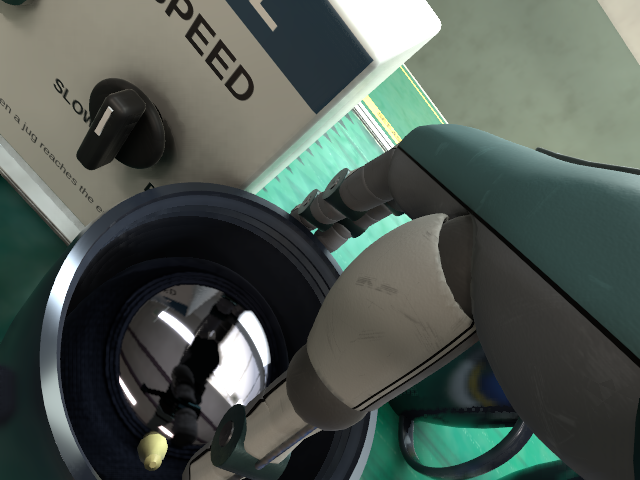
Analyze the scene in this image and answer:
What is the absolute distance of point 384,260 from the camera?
8.9 cm

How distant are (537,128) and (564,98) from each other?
0.20 metres

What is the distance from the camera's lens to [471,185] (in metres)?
0.09

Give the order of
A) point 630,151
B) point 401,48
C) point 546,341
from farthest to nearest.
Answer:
point 630,151 > point 401,48 > point 546,341

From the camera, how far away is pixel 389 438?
485 mm

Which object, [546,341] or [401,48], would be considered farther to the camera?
[401,48]

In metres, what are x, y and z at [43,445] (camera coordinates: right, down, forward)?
(-0.068, 0.050, 0.107)

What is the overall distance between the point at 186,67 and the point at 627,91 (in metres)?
2.68

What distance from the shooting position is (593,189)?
6.7 cm

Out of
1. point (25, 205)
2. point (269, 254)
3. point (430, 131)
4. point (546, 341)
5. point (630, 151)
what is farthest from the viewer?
point (630, 151)

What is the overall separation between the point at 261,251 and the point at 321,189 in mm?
392

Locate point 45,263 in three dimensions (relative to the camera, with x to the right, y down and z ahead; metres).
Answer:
(-0.208, 0.018, 0.329)

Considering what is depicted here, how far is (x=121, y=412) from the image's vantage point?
14.1 cm

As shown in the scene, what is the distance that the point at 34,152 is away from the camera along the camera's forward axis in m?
0.24

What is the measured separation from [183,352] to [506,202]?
0.12m

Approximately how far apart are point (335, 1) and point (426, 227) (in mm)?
88

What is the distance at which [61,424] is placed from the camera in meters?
0.11

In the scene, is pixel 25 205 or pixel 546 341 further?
pixel 25 205

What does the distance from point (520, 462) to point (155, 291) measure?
2.183 ft

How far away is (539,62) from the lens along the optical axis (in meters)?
2.30

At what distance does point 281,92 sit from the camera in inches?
6.18

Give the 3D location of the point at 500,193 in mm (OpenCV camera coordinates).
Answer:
(33, -9, 80)

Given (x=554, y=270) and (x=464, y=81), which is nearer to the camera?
(x=554, y=270)
